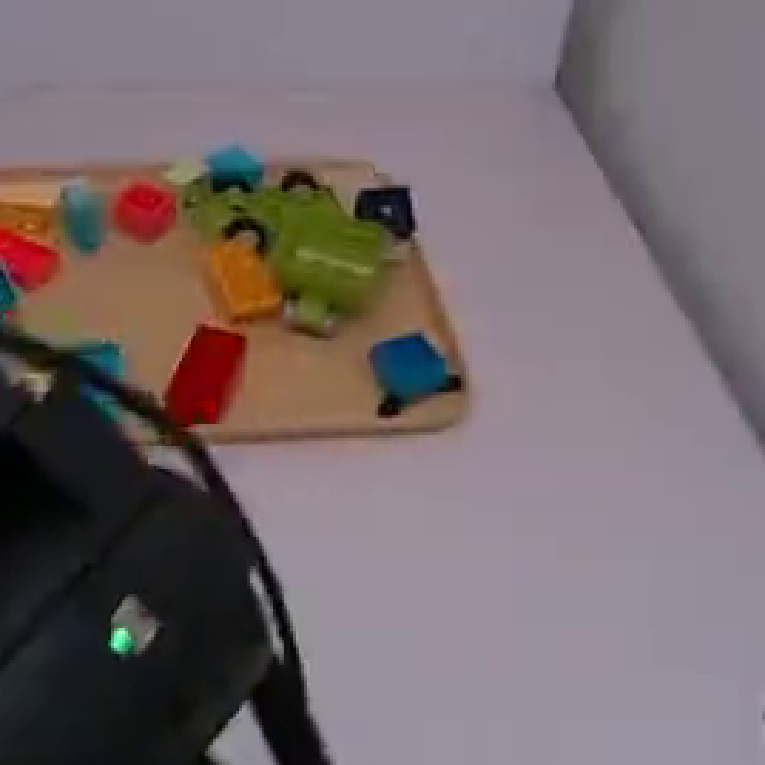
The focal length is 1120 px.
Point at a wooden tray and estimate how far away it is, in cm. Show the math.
Pixel: (135, 294)
Edges: (18, 316), (460, 353)
Size in the image = sqrt((460 - 18)^2 + (353 - 316)^2) = 444 px
Actual size: about 27.7 cm
Distance = focal length * actual size / size in the image = 1120 * 27.7 / 444 = 69.9 cm
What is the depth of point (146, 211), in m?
0.76
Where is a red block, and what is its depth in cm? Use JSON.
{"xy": [203, 379], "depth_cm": 63.9}
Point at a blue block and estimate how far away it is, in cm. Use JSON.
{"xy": [83, 206], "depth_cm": 75.2}
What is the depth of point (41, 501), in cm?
17.6
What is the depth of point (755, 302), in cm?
70.5
